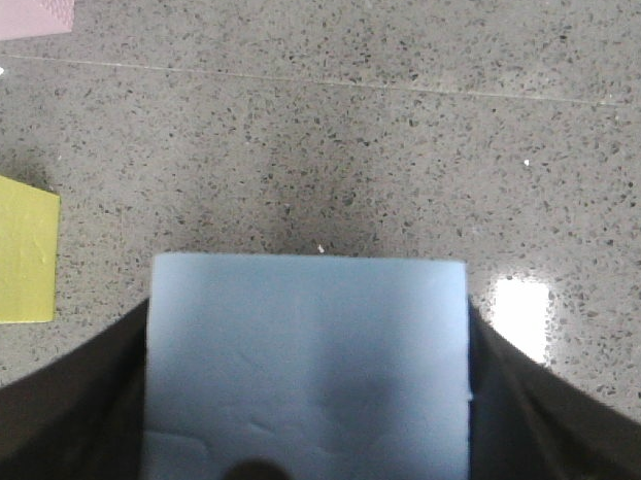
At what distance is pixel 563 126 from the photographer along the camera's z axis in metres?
0.218

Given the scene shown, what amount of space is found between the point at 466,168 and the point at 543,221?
0.127ft

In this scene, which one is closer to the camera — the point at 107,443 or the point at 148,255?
the point at 107,443

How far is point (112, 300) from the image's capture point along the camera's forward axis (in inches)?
9.45

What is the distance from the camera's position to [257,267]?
91 mm

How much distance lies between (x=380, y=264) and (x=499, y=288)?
13.7cm

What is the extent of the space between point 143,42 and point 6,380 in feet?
0.585

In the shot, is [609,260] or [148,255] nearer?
[609,260]

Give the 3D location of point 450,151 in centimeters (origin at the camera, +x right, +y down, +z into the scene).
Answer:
(5.8, -3.9, 22.5)

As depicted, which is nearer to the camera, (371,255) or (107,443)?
(107,443)

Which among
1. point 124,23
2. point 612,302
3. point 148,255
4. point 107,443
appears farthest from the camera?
point 124,23

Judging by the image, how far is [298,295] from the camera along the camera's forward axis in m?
0.091

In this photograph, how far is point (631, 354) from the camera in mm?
201

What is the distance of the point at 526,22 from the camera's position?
0.228 m

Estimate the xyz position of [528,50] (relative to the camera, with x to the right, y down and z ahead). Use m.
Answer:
(0.093, -0.085, 0.226)

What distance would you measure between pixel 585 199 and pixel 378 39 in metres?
0.117

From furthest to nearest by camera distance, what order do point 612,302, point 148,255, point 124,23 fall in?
1. point 124,23
2. point 148,255
3. point 612,302

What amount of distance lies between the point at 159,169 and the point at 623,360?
0.218m

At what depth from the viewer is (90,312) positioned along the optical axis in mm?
241

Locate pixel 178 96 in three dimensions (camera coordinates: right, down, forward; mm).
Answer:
(-71, -72, 251)

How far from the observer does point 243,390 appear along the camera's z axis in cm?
8.9

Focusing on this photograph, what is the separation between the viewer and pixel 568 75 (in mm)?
221

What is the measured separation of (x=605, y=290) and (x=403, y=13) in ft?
0.498
